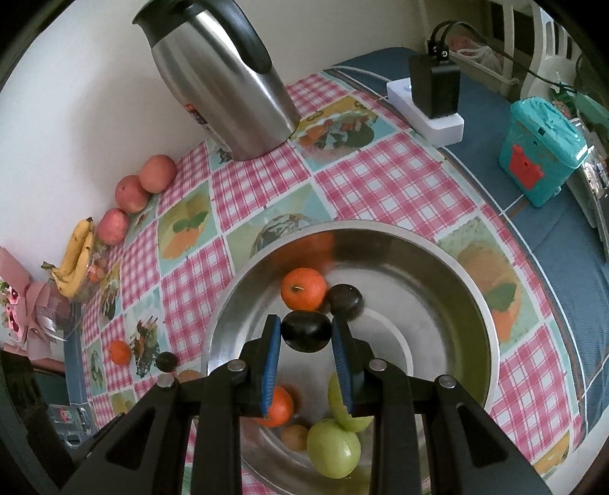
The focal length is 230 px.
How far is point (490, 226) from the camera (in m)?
0.16
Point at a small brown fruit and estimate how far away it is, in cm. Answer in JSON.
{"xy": [293, 437], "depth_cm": 14.4}
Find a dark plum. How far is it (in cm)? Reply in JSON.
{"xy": [306, 329], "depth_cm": 11.5}
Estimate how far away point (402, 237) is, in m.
0.15
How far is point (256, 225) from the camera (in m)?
0.25
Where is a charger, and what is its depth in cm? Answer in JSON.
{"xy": [430, 103], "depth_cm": 16.2}
